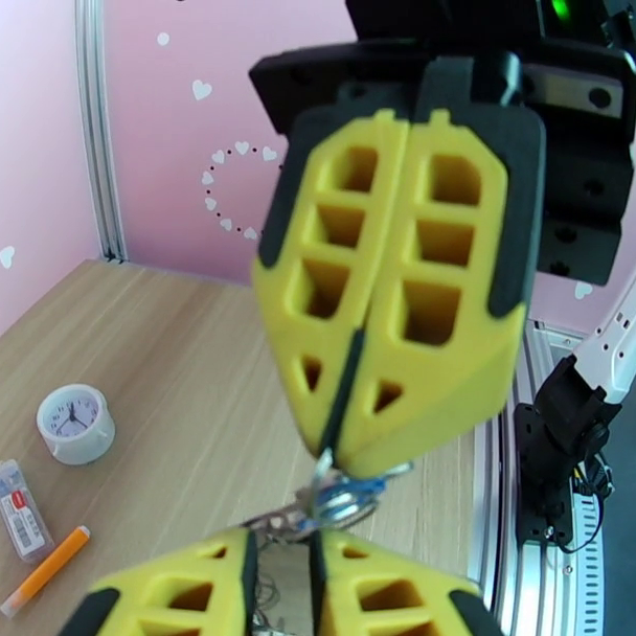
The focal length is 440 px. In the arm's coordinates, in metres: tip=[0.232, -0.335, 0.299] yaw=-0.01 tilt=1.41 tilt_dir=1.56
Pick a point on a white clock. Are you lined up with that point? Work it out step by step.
White clock: at (74, 423)
Where the gripper would land if lowered straight down: (293, 542)
Gap right in the image ≈ -0.231 m
Gap up in the image ≈ 0.246 m
Image right, in the arm's axes = (cos(yaw), sin(yaw)) = (cos(-0.01), sin(-0.01)) = (1.000, -0.010)
Image up, in the arm's axes = (-sin(yaw), cos(yaw)) = (0.010, 1.000)
Move = gap right · image right + gap up · image up = -0.231 · (1.000, -0.010) + 0.246 · (0.010, 1.000) = (-0.229, 0.248) m
New position = tip + move = (0.232, -0.335) + (-0.229, 0.248) = (0.003, -0.087) m
Distance to move = √((-0.229)² + 0.248²) = 0.338 m
Lined up (within 0.02 m)? 0.338 ≥ 0.02, so no
